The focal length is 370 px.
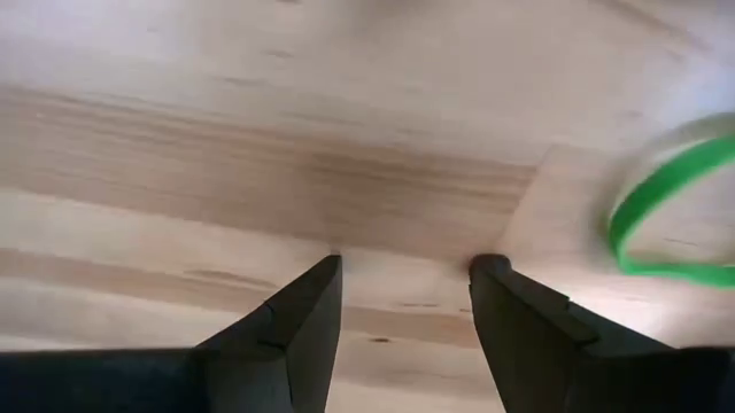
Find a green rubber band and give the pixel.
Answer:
[668,217]

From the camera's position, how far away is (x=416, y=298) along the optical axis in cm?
12.4

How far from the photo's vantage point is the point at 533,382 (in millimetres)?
71

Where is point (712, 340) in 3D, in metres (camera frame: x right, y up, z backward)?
(0.117, -0.046, -0.129)

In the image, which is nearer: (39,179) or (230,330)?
(230,330)

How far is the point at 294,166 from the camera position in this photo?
9.2 cm

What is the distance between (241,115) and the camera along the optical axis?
0.083m

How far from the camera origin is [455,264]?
4.40 inches

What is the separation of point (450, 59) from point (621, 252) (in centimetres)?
7.3

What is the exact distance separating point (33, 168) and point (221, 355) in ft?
0.311

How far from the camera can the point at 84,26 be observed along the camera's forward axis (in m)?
0.072

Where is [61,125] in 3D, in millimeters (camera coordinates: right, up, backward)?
(-73, 20, -87)

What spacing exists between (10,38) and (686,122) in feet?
0.460

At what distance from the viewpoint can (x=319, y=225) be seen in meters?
0.104

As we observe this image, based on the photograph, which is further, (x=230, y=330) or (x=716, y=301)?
(x=716, y=301)

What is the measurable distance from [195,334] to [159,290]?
0.028 metres

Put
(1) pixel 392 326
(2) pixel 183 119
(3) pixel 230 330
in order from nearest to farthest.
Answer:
(3) pixel 230 330 < (2) pixel 183 119 < (1) pixel 392 326

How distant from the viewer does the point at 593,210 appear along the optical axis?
9.6 centimetres
